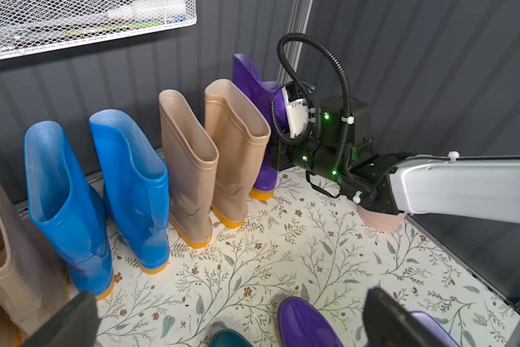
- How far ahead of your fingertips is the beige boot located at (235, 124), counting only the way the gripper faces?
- The forward offset of the beige boot located at (235, 124) from the gripper's fingertips along the approach axis is 0.353 m.
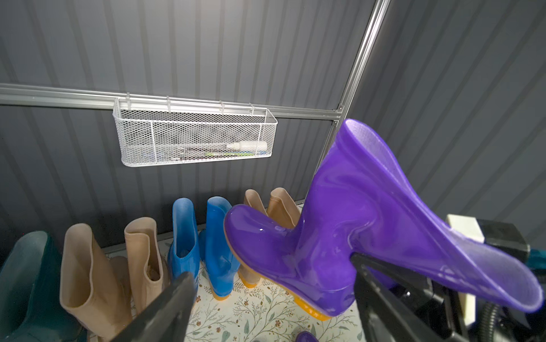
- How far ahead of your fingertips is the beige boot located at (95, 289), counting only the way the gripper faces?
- The forward offset of the beige boot located at (95, 289) from the gripper's fingertips along the approach axis is 0.135 m.
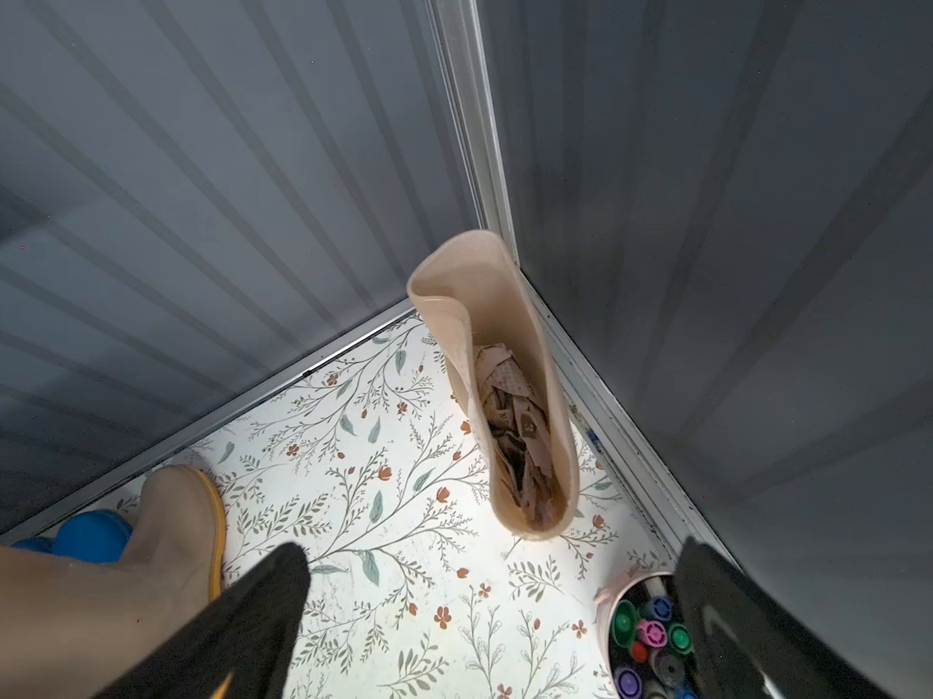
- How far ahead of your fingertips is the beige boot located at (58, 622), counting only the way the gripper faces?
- The forward offset of the beige boot located at (58, 622) from the gripper's fingertips along the approach axis is 0.102 m.
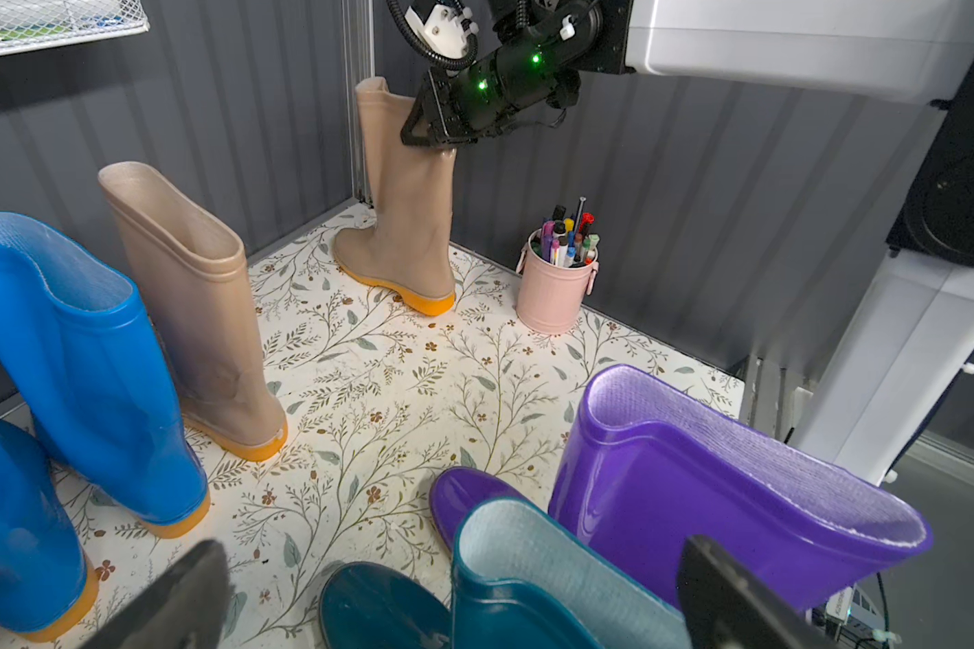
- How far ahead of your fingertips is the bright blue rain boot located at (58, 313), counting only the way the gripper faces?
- The forward offset of the bright blue rain boot located at (58, 313) from the gripper's fingertips along the approach axis is 0.181 m.
